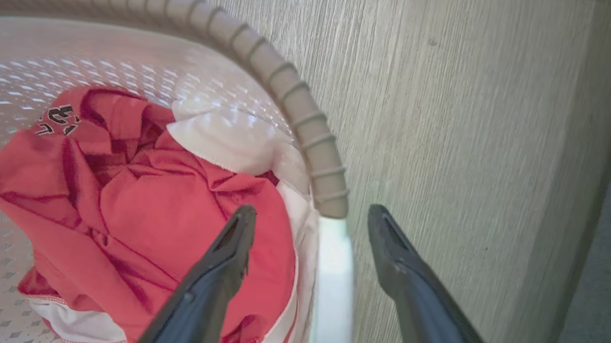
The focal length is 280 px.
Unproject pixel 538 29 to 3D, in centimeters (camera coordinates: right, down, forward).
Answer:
(18.7, -11.4, 21.8)

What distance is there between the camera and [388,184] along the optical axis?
0.805 ft

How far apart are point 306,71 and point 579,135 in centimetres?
22.8

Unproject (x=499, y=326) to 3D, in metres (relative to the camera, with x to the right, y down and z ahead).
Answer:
(0.163, 0.131, 0.234)

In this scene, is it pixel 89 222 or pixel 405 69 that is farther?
pixel 405 69

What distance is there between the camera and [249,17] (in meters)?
0.261

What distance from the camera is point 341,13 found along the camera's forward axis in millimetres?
245

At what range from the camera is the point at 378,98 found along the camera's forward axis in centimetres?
24.3

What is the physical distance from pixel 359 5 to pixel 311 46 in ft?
0.174

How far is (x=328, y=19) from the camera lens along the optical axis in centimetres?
24.8

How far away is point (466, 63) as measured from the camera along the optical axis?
22.9 cm

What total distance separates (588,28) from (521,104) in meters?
0.077

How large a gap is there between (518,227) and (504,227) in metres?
0.011

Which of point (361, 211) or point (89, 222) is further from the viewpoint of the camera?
point (361, 211)

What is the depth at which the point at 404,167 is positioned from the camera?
0.242 m

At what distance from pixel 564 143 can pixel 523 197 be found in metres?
0.053

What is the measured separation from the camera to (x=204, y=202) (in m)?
0.188

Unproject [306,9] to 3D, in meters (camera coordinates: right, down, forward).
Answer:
(0.001, -0.146, 0.251)

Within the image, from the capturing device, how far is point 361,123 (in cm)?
24.7

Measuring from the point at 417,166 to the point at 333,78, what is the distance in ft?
0.349

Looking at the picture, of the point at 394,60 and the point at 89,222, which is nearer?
the point at 89,222
